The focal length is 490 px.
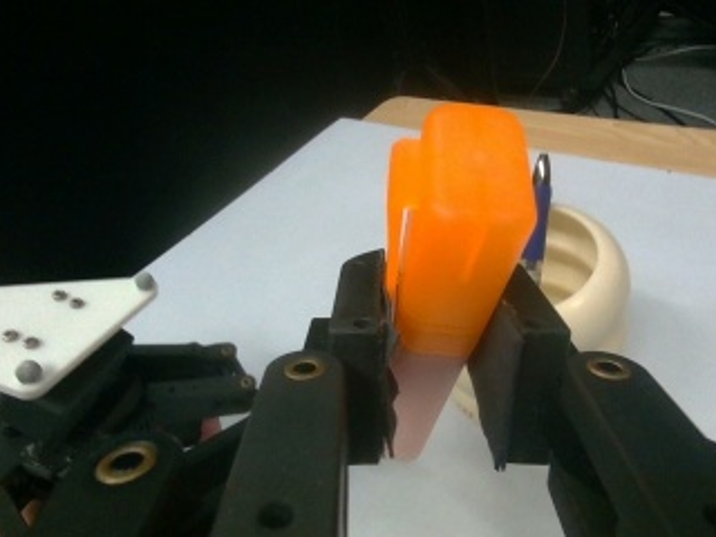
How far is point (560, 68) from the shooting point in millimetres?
1495

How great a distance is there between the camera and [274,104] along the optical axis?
3.673ft

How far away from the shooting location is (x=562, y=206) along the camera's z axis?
0.806 feet

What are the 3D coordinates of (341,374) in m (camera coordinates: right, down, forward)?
(-0.002, 0.015, 0.069)

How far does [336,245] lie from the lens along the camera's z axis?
17.71 inches

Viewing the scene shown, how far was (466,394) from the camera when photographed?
25.7 cm

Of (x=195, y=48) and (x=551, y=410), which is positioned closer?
(x=551, y=410)

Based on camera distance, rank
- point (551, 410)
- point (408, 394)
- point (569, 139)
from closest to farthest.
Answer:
point (551, 410), point (408, 394), point (569, 139)

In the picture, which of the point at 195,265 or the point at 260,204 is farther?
the point at 260,204

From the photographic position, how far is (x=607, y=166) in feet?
1.332

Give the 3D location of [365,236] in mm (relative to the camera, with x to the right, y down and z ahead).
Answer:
(8, -30, 445)

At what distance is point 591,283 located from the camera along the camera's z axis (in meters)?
0.206

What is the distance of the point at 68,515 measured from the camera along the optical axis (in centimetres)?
5.0

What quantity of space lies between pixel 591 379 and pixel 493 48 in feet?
5.512

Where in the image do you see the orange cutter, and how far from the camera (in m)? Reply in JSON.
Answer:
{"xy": [462, 245], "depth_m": 0.070}

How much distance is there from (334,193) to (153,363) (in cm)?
31.7

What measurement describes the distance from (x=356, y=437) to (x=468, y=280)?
3.2cm

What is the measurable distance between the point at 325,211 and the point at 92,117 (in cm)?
53.3
